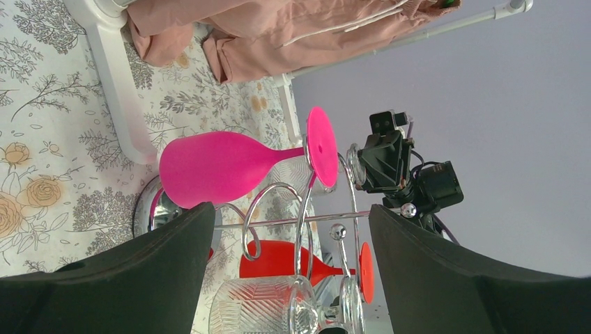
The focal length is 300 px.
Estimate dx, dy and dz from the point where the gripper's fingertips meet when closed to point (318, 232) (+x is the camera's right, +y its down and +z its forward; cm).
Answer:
(7.3, 18.3, 82.9)

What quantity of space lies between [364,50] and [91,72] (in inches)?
19.13

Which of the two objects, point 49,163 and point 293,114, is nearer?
point 49,163

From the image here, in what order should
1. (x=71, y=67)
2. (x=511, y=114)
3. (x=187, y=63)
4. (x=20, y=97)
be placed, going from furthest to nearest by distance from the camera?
(x=511, y=114) > (x=187, y=63) > (x=71, y=67) > (x=20, y=97)

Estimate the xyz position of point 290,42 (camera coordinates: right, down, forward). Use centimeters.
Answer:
(-1.0, -21.7, 50.6)

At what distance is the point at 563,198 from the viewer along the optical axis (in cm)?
74.9

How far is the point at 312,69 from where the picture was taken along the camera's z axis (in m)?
0.77

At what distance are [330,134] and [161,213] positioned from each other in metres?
0.24

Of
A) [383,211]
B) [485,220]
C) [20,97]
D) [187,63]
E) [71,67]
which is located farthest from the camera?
[485,220]

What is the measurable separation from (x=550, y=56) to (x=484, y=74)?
5.57 inches

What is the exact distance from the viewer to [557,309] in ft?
0.15

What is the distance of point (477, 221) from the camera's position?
2.707 feet

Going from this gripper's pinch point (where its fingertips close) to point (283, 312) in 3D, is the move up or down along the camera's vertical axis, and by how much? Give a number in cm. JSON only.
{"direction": "down", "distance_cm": 9.0}

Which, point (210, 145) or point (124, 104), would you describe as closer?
point (210, 145)

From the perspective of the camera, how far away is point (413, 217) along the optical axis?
0.51 meters

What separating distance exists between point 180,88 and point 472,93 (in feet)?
2.41

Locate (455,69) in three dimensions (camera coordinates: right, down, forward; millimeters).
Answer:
(428, -271, 802)

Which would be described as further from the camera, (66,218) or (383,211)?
(66,218)

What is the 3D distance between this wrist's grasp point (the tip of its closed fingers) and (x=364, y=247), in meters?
0.25

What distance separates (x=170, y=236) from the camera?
9.9 cm

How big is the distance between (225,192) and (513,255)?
85.4 cm

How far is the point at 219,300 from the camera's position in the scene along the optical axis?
0.25 metres

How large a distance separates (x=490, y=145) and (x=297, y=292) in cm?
77.4

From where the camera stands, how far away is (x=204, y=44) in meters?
0.52

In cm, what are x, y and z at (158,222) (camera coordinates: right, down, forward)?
(-17.3, 6.5, 37.1)

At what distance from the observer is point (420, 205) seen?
509mm

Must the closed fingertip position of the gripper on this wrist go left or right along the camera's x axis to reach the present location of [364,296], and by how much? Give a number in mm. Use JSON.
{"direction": "right", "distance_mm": 81}
